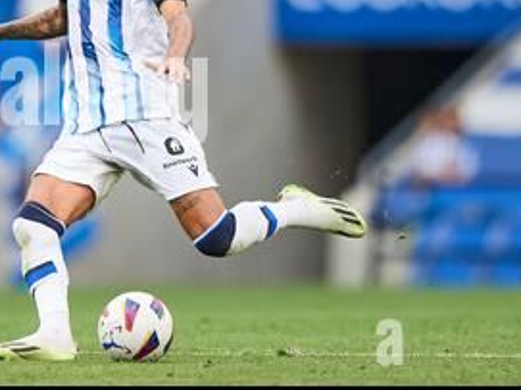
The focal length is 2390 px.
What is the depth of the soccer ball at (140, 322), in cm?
1018.0
